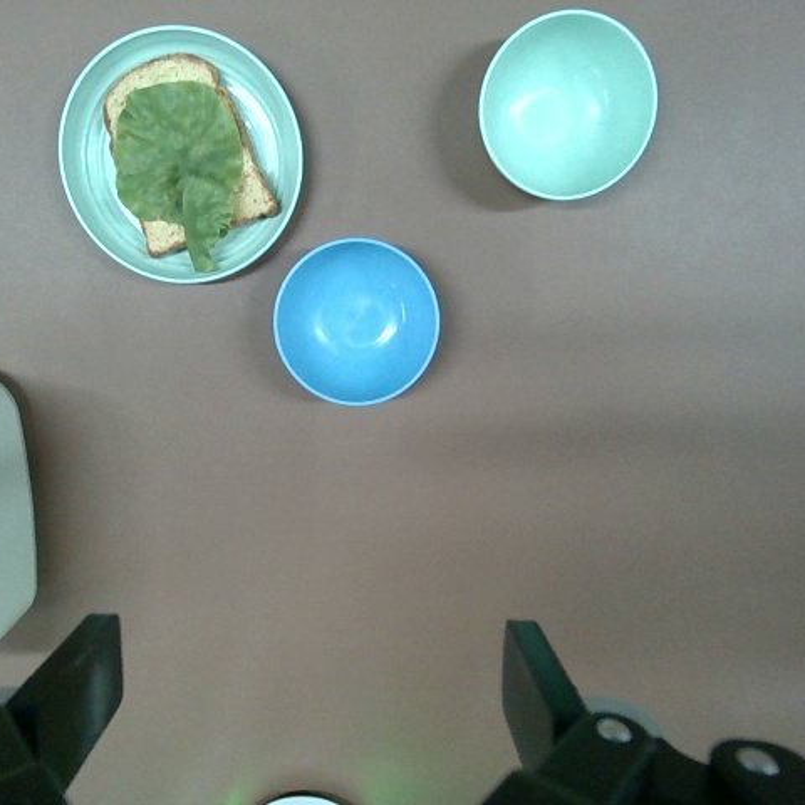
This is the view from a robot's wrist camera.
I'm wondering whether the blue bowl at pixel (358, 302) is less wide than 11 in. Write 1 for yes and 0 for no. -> 1
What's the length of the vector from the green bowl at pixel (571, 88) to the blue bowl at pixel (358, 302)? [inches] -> 9.5
